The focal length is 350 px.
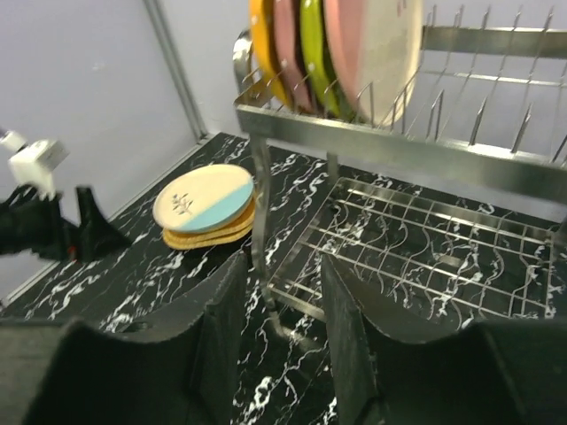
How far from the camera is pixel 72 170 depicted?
31.01 inches

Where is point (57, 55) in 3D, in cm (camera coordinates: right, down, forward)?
(-46.1, -32.3, 68.7)

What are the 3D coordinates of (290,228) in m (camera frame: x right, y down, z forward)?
(0.006, 0.026, 0.718)

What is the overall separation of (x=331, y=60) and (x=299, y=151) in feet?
1.991

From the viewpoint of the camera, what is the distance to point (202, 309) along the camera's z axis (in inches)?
3.38

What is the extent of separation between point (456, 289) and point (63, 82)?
85.8 cm

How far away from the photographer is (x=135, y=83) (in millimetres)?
845

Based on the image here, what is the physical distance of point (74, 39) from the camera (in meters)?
0.703

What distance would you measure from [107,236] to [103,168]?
18.23 inches

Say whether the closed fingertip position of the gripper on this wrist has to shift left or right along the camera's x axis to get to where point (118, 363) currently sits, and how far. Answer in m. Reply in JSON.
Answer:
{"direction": "left", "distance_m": 0.018}

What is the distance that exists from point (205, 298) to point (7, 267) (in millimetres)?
863

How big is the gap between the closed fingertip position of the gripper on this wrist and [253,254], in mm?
353

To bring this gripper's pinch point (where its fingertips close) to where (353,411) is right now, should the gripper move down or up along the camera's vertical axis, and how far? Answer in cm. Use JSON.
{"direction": "down", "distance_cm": 2.6}

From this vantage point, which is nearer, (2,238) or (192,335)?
(192,335)

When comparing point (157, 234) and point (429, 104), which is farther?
point (157, 234)

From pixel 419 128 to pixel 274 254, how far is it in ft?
1.213

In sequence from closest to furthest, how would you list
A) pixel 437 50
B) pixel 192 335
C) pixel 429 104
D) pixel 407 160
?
pixel 192 335
pixel 407 160
pixel 437 50
pixel 429 104

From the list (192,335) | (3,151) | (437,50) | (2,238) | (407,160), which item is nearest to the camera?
(192,335)

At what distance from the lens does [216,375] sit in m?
0.081

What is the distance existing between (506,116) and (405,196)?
22.1 cm

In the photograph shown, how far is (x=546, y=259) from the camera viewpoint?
585mm

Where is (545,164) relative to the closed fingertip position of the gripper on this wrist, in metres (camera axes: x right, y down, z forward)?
(0.169, -0.053, 0.072)

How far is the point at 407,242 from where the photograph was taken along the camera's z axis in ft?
2.145

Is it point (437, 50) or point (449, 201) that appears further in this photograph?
point (449, 201)

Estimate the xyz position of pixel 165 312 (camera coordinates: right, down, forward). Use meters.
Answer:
(-0.030, 0.024, 0.085)

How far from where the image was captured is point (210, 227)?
0.639m

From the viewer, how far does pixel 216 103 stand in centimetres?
94.6
